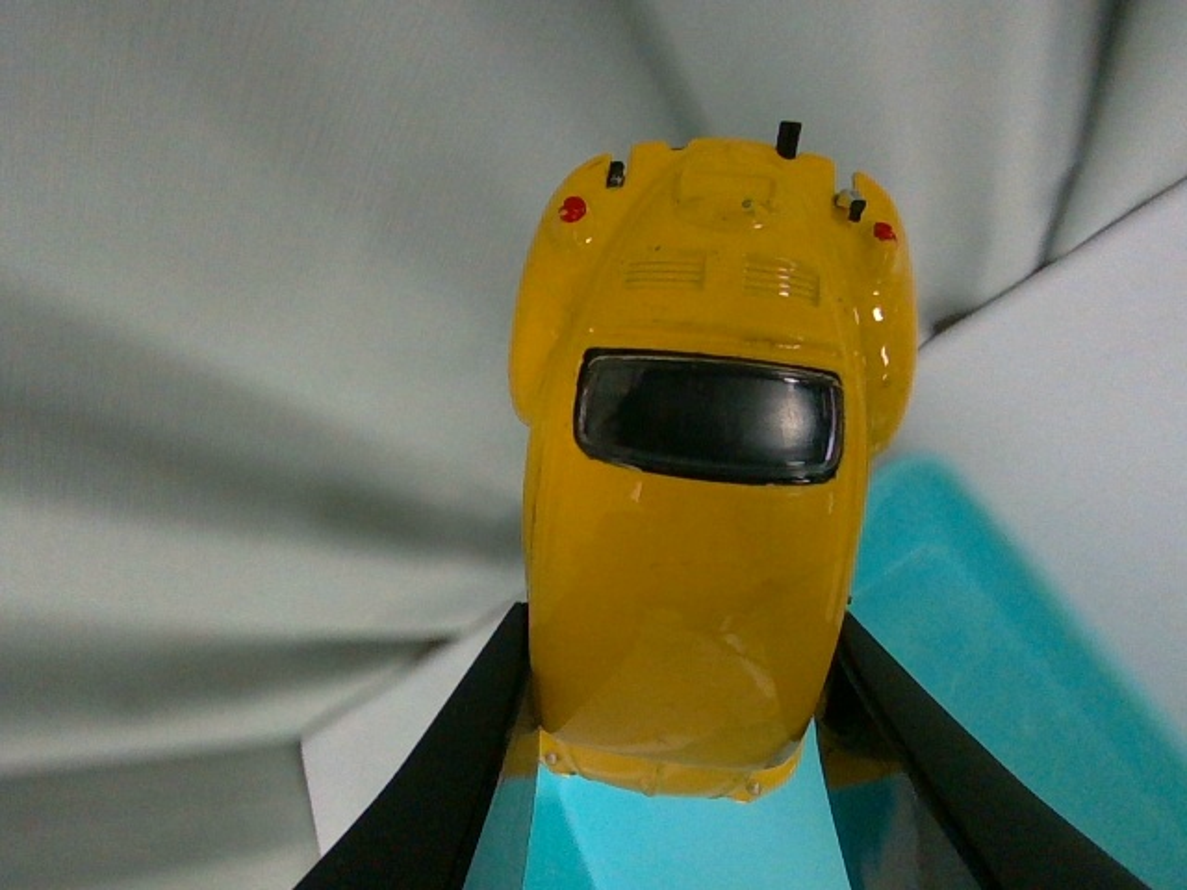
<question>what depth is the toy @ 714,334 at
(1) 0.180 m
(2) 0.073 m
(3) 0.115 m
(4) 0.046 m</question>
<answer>(2)</answer>
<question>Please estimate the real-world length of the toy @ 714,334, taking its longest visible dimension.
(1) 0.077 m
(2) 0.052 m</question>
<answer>(1)</answer>
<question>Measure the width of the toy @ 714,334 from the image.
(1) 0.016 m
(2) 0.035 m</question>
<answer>(2)</answer>
